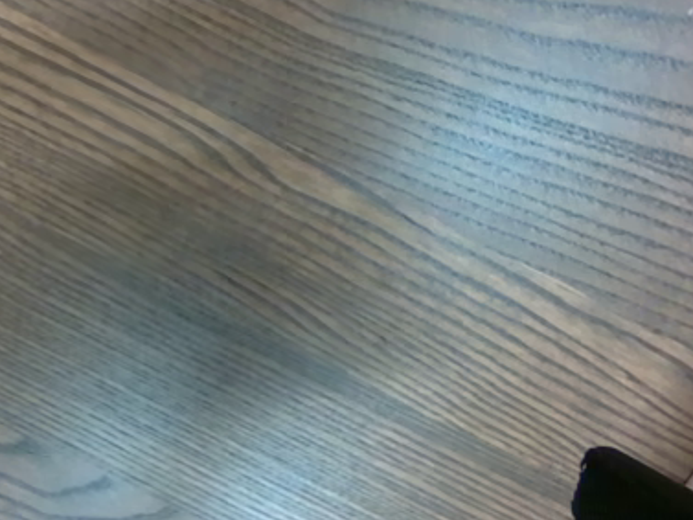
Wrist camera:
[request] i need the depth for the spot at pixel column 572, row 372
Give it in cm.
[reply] 25.1
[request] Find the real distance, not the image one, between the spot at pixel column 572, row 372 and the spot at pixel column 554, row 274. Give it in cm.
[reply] 4.2
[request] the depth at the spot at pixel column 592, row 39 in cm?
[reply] 22.5
